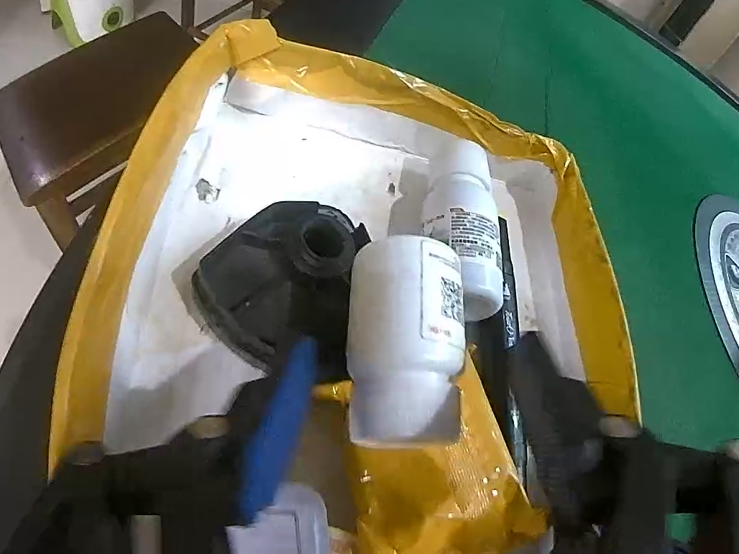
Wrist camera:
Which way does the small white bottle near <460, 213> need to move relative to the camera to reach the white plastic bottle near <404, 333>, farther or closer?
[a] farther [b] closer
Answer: b
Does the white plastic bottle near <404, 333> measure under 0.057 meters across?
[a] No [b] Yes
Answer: b
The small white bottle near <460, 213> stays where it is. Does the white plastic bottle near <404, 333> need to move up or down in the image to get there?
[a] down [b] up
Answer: b
